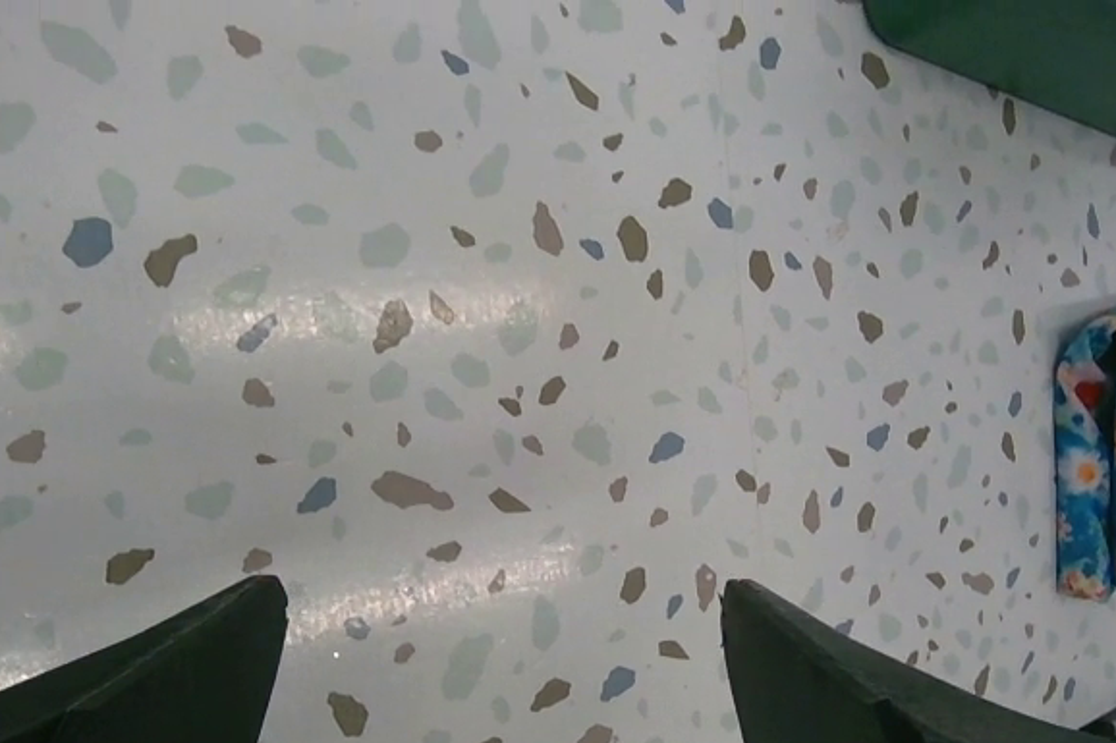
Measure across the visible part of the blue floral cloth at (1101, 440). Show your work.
Real size ≈ 17.1 cm
Edge pixels: (1101, 317), (1101, 599)
Size in the image = 599 - 317 = 282 px
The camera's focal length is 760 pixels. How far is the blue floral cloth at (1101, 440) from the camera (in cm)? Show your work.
Distance from the camera = focal length × real size / size in the image = 760 × 17.1 / 282 = 46.1 cm
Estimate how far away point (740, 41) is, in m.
0.334
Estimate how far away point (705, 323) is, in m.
0.333
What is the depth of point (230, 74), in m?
0.240
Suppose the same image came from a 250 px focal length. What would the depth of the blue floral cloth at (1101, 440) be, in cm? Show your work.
Distance from the camera = focal length × real size / size in the image = 250 × 17.1 / 282 = 15.2 cm
